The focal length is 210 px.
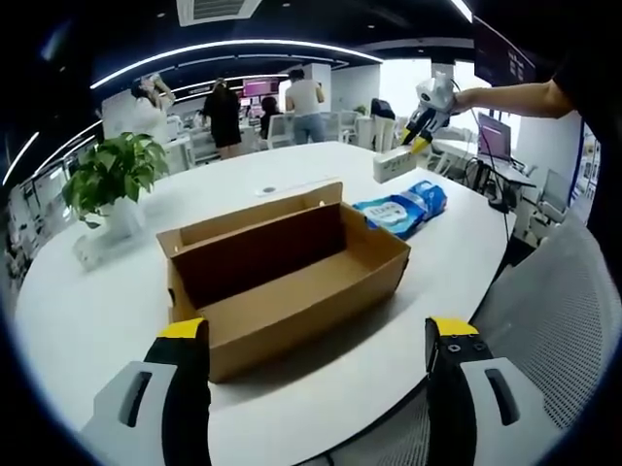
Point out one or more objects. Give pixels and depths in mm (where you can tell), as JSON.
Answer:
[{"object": "blue pack", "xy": [401, 208], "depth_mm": 452}, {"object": "big white oval table", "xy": [88, 320]}, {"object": "brown cardboard shoe box", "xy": [282, 282], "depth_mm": 314}, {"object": "grey mesh chair", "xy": [555, 311]}, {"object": "potted green plant", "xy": [108, 183]}]

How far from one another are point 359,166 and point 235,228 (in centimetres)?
59.3

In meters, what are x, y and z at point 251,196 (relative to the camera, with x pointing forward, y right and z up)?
(0.585, -0.201, 0.103)

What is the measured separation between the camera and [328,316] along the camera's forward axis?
208mm

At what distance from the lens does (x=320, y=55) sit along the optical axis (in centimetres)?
445.2

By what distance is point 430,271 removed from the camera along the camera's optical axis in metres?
0.327

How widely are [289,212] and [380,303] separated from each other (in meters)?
0.290

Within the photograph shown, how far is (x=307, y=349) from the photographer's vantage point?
8.81 inches

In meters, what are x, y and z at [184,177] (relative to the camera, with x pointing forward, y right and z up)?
(0.812, -0.647, 0.259)

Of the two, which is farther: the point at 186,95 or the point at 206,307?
the point at 186,95

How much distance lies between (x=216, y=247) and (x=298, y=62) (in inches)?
281.23

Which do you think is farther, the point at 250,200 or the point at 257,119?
the point at 257,119

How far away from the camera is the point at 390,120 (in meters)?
3.586

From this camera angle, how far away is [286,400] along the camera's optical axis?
16.8cm

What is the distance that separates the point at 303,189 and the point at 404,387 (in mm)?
555

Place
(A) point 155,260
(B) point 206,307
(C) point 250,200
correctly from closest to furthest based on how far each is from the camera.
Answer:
(B) point 206,307, (A) point 155,260, (C) point 250,200

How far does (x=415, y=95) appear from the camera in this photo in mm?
4026

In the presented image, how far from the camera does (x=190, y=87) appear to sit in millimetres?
4186
